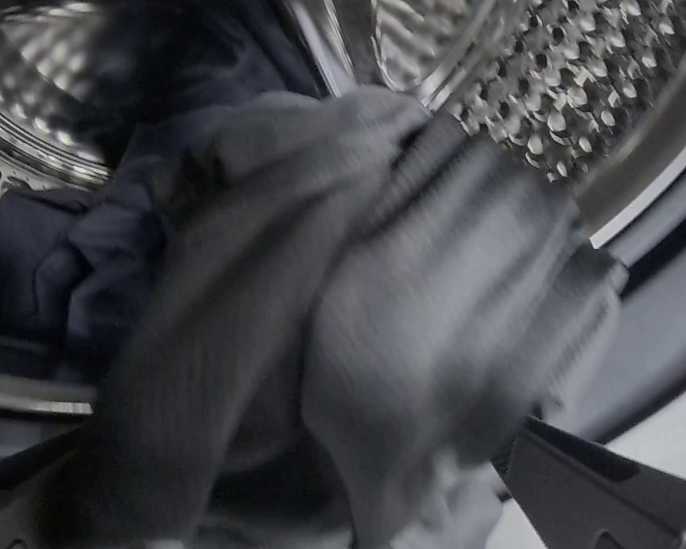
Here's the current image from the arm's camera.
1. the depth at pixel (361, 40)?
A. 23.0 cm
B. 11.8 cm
A. 23.0 cm
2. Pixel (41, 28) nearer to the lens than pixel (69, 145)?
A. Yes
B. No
A. Yes
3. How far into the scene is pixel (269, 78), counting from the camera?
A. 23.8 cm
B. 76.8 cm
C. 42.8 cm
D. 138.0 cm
A. 23.8 cm
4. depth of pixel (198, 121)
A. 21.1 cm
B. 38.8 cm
A. 21.1 cm
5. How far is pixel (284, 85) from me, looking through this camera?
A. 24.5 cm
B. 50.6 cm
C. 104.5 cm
A. 24.5 cm
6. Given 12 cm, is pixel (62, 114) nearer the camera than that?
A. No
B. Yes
A. No
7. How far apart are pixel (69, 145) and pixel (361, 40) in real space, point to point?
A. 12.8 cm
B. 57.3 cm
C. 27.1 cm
C. 27.1 cm
